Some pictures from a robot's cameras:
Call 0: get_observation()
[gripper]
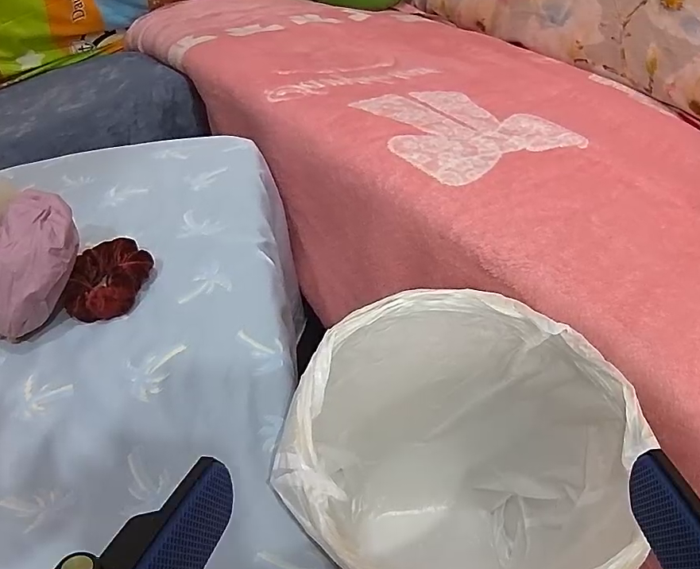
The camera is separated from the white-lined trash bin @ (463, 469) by 472 mm.
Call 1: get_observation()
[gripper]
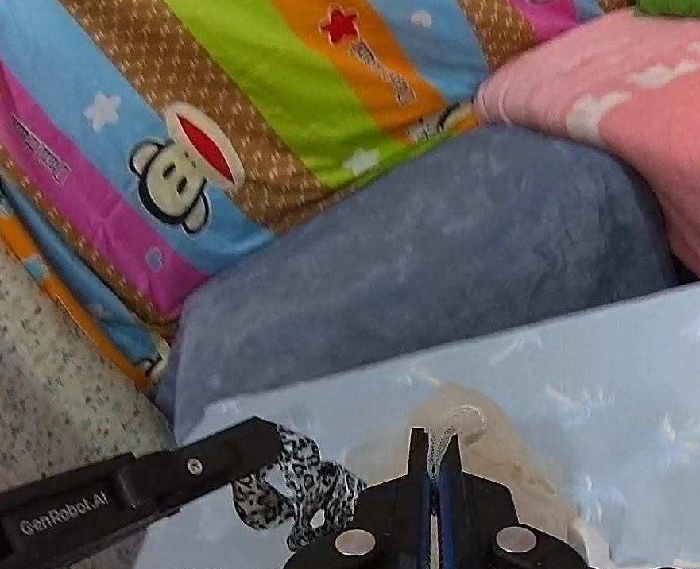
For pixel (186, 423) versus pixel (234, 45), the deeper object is pixel (234, 45).
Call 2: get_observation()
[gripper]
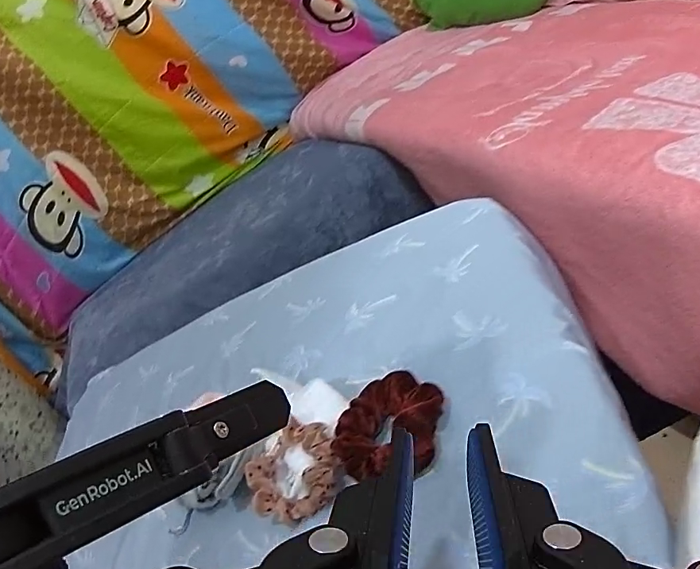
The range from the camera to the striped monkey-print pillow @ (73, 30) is 783 mm.
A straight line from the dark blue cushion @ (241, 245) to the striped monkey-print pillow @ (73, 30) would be 599 mm long.
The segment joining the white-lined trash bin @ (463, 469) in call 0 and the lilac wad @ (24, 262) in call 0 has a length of 446 mm.
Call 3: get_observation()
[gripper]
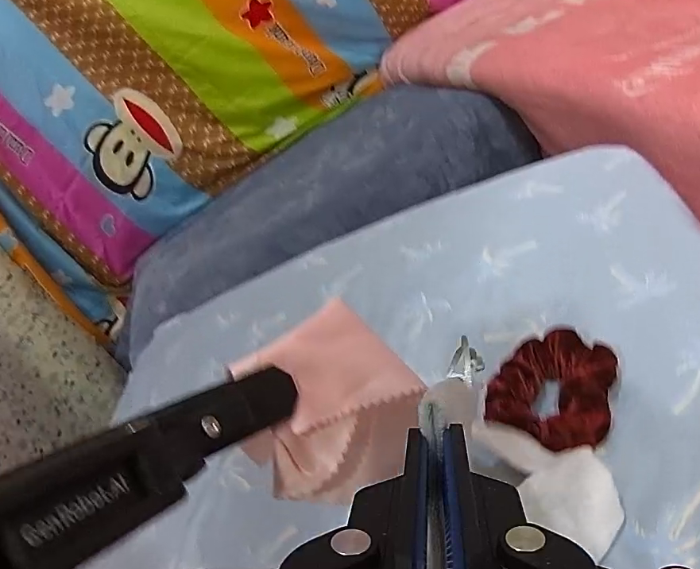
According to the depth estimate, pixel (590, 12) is 634 mm from the camera.
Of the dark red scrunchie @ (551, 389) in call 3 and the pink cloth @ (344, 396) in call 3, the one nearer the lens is the pink cloth.
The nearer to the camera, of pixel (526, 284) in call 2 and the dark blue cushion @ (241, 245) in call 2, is pixel (526, 284) in call 2.
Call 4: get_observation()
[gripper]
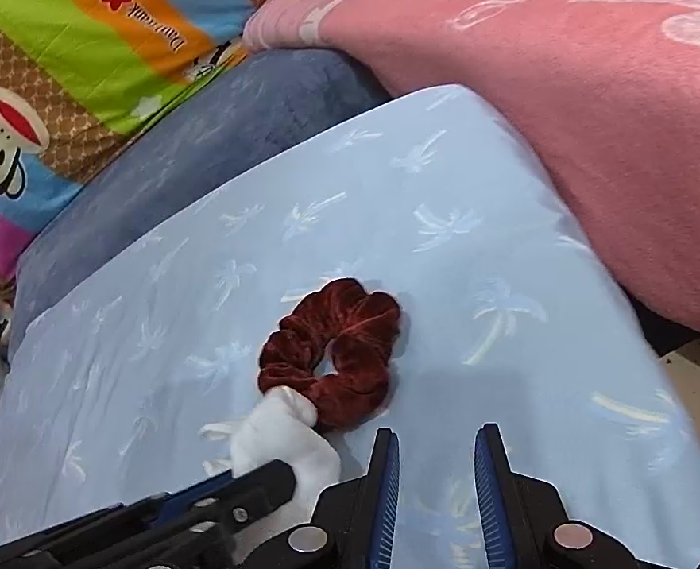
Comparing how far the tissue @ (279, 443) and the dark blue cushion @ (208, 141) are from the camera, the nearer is the tissue.
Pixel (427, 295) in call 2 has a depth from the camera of 436 mm.
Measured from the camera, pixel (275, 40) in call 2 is 1004 mm away.
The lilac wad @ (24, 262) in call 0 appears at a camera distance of 305 mm.
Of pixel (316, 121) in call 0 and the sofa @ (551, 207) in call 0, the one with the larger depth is pixel (316, 121) in call 0.
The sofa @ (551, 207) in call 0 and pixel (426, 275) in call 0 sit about 139 mm from each other.
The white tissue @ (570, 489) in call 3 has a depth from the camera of 186 mm.
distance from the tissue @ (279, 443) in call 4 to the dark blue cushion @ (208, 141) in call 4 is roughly 609 mm
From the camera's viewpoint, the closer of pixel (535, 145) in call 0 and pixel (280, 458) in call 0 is pixel (280, 458) in call 0.
